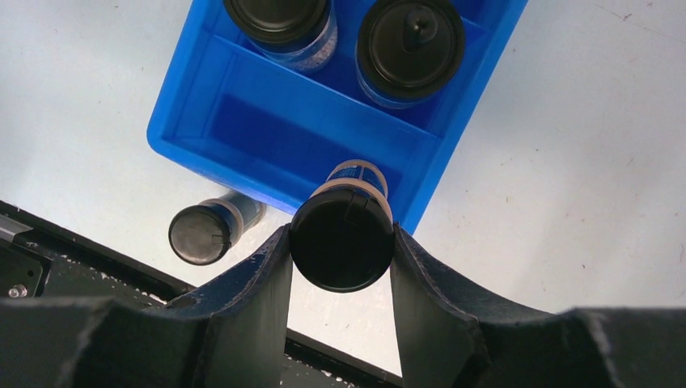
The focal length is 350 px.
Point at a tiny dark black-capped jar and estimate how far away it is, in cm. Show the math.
Position in the image: (208, 226)
Edge pixels: (196, 205), (234, 244)
Size in the image = √((234 − 196)² + (244 − 205)²) = 54 px
Real size ≈ 3.6 cm
Distance = focal length × real size ÷ size in the image = 350 × 3.6 ÷ 54 = 23.3 cm
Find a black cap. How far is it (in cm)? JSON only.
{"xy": [410, 40], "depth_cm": 17.1}
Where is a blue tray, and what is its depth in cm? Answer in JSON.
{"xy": [258, 124], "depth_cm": 31.6}
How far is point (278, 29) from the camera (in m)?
0.20
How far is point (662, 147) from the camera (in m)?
0.32
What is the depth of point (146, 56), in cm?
31.4
